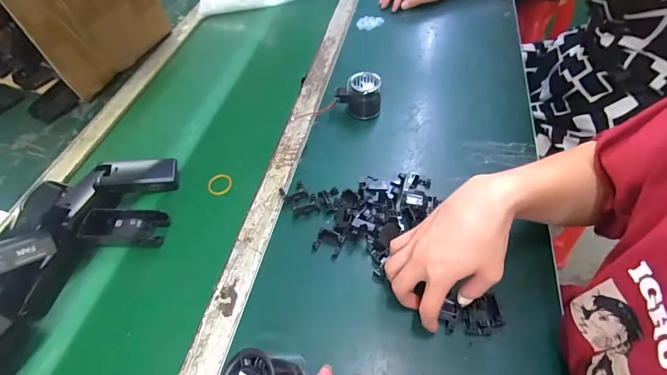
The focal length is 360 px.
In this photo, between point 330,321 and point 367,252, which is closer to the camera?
point 330,321

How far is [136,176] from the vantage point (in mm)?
498

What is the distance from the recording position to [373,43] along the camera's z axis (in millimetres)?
774

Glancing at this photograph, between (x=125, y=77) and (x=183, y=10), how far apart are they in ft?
0.81

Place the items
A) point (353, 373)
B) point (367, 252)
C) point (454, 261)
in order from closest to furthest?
point (454, 261) < point (353, 373) < point (367, 252)

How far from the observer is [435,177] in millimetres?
508

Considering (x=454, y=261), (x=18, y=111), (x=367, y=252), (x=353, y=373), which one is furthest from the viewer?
(x=18, y=111)

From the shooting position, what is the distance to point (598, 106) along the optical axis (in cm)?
70.1

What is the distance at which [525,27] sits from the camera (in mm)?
1392

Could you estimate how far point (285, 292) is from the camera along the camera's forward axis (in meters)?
0.42

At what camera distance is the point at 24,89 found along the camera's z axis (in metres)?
0.67

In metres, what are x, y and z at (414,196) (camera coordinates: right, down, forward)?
(0.110, 0.012, 0.480)

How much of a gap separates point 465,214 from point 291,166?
0.28 meters

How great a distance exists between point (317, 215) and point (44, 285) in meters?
0.34

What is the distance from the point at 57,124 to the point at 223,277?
1.482ft

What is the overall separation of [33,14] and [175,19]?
357mm

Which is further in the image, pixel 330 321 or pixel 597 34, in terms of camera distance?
pixel 597 34

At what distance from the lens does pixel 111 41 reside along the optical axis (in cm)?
66.7

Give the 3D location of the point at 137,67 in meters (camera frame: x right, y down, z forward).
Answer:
(-0.393, -0.240, 0.714)

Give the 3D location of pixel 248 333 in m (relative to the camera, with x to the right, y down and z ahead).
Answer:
(-0.092, 0.159, 0.388)

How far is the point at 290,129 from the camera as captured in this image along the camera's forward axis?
1.910 feet

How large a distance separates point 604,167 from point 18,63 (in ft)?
3.18

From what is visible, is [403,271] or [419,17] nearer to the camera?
[403,271]
